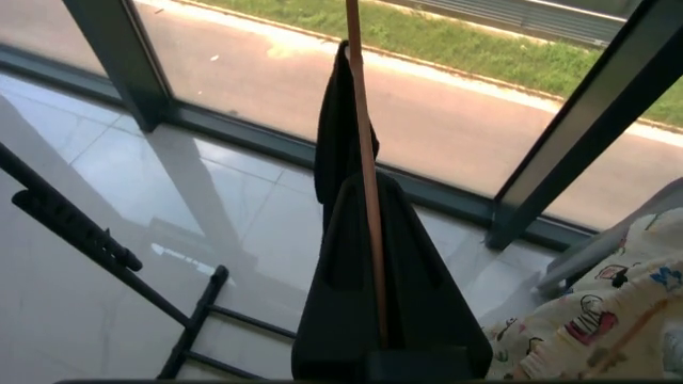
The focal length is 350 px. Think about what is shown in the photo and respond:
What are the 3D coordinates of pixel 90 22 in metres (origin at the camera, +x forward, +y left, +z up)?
(0.865, 0.631, 0.430)

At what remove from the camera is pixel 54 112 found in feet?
4.074

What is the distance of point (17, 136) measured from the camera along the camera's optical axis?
3.900 feet

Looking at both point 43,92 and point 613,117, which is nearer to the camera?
point 613,117

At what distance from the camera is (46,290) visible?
3.086ft

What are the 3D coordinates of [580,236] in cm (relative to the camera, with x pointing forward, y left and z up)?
(100.5, -70.5, -12.8)

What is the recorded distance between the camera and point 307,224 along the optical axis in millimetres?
1079

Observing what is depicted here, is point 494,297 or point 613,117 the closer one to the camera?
point 613,117

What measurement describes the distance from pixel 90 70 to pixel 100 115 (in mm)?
197

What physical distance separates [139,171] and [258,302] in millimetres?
604

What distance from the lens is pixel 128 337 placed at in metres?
0.898

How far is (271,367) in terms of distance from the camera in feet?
2.906

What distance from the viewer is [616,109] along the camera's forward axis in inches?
24.99

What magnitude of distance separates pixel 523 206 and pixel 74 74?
5.219ft

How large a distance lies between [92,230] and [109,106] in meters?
0.981

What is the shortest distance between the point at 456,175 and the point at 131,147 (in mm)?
1103

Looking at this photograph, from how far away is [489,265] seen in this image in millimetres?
1014

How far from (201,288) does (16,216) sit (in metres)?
0.634

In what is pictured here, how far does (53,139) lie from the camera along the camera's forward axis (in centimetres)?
118.4

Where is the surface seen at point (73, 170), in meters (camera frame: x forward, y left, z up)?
(1.128, 0.878, 0.075)

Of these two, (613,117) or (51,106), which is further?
(51,106)
